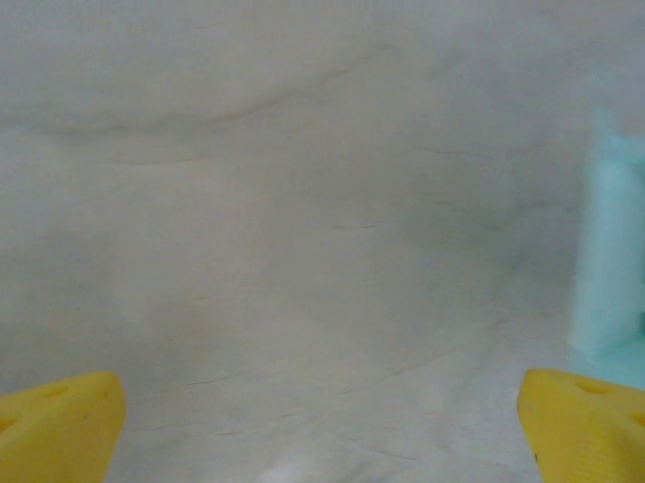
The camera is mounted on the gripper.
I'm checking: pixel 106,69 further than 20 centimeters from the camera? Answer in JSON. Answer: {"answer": false}
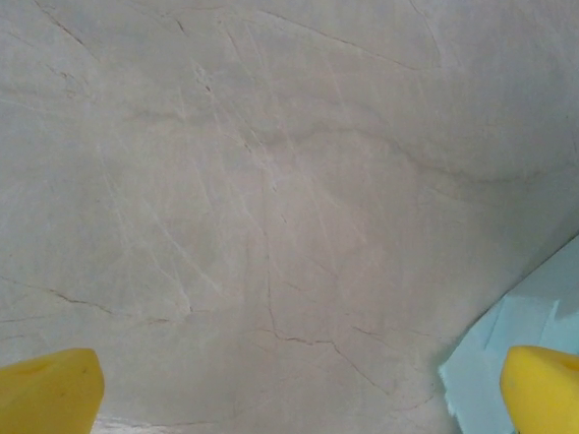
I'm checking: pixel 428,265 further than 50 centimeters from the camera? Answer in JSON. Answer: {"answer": false}
